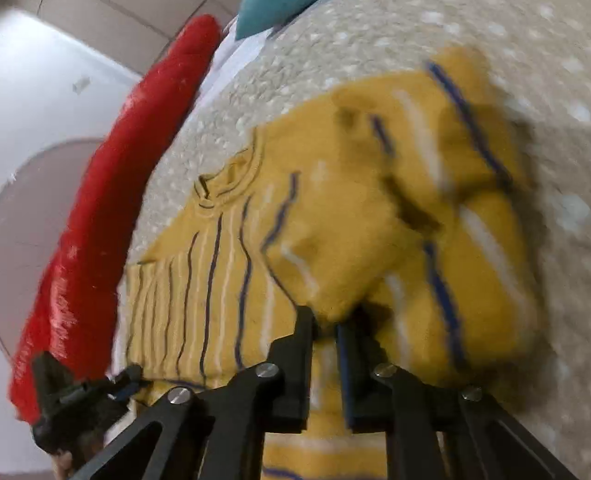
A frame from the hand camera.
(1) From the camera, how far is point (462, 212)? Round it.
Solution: ~9 centimetres
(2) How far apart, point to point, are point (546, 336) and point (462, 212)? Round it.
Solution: ~6 centimetres
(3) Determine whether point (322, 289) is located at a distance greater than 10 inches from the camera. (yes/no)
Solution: no
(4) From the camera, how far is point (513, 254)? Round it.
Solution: ~8 centimetres
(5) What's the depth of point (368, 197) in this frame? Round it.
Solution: ~11 centimetres
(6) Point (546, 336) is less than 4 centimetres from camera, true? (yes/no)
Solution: no
